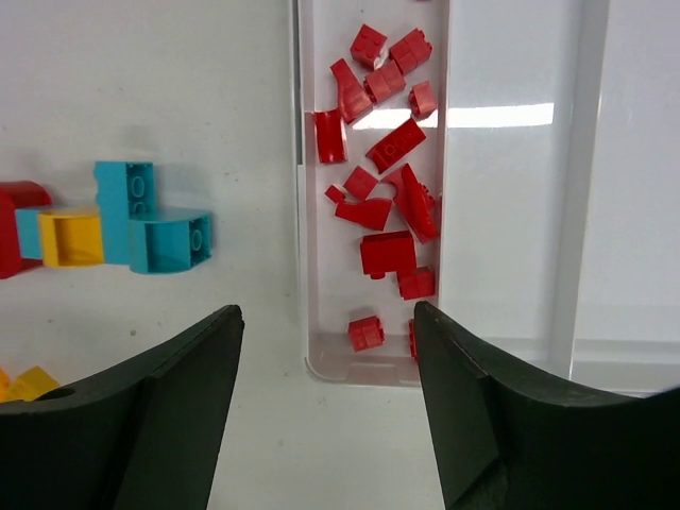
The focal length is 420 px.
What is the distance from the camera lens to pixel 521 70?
0.248 metres

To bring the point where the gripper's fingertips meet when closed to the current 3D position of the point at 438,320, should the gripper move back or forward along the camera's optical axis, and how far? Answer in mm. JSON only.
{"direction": "back", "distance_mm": 29}

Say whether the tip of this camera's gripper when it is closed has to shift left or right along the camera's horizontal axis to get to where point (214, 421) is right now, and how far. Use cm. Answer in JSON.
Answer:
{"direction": "left", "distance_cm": 3.0}

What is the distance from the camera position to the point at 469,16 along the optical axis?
24.5cm

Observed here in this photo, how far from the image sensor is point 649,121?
24.8 centimetres

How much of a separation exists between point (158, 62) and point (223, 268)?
0.473ft

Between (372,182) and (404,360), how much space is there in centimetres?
12.1

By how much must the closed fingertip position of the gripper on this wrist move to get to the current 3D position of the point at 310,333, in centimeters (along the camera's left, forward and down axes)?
(1.6, 13.1, 3.1)

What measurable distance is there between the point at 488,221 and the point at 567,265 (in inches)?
2.25

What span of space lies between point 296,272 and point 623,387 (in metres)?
0.237

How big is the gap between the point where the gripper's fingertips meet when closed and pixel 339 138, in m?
0.138

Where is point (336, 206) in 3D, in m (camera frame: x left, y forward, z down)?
(0.004, 0.276, -0.034)

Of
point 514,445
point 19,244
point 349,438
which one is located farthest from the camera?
point 349,438

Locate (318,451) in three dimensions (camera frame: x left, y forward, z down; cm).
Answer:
(1.9, 32.9, 15.2)

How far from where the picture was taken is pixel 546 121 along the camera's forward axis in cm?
25.3

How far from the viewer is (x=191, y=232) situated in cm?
26.1

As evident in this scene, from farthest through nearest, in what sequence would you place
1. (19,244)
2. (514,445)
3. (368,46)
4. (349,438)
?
(349,438)
(19,244)
(368,46)
(514,445)

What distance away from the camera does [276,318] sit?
307 mm

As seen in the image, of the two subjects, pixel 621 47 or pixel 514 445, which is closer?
pixel 514 445

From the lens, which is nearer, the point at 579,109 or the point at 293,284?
the point at 579,109

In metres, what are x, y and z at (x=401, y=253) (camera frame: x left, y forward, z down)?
(-0.034, 0.246, -0.003)

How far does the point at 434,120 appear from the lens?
0.255 metres

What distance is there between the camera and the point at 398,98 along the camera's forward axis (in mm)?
256

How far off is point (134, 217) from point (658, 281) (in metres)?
0.330

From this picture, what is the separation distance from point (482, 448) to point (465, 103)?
0.739 ft

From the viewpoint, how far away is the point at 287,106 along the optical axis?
27.3 cm
